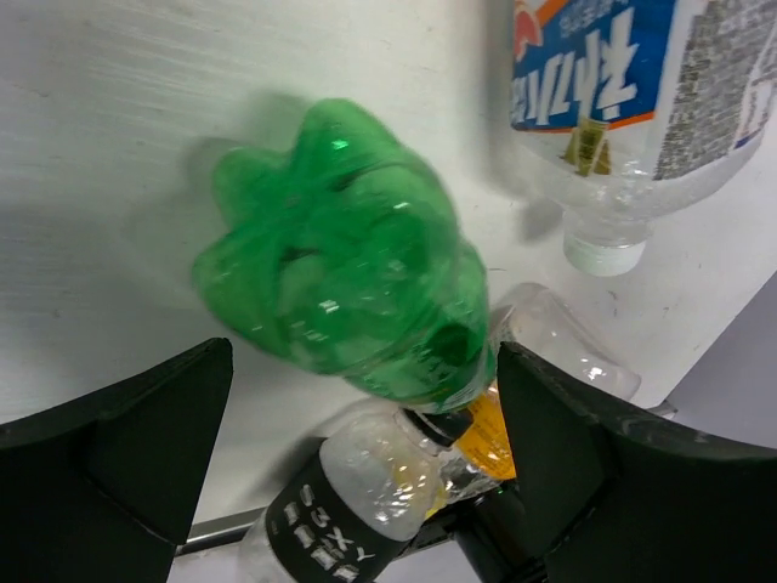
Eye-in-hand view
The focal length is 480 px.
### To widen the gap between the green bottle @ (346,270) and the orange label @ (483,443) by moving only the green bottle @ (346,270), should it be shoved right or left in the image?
left

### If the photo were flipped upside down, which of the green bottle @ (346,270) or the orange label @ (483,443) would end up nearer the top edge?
the orange label

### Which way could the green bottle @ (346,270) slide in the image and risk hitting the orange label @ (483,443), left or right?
right

